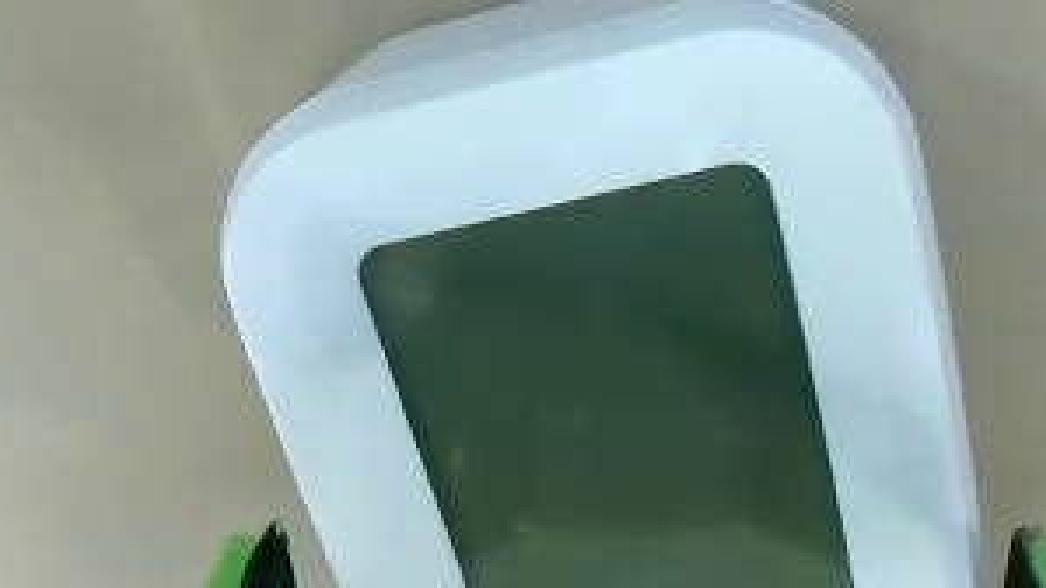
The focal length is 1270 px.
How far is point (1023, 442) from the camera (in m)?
0.15
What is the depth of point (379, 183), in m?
0.11
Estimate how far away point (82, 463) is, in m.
0.16
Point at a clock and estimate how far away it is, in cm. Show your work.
Location: (627, 488)
Edge pixels: (331, 563), (967, 444)
Size in pixels = √((967 − 331)² + (563 − 444)²) = 647 px
True size ≈ 6.1 cm
Depth = focal length × true size ÷ size in pixels = 1270 × 6.1 ÷ 647 = 12.0 cm
